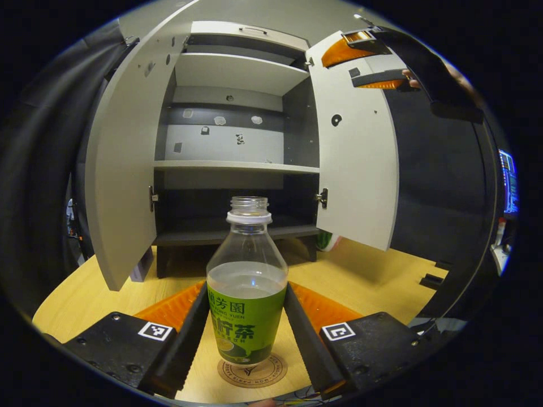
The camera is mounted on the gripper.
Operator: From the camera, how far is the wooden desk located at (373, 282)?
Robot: 404 mm
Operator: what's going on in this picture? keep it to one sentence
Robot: a fisheye view shows a gripper's two fingers around a clear plastic bottle with a green label, with a white and dark cabinet behind it.
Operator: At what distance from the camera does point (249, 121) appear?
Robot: 676 mm
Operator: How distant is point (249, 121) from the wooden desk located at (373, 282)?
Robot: 782 mm
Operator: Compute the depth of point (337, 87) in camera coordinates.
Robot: 392 mm
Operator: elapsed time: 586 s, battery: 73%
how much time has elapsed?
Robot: 586 seconds have elapsed.
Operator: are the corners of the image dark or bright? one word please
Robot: dark
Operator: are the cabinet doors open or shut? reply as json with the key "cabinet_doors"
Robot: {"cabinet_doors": "open"}
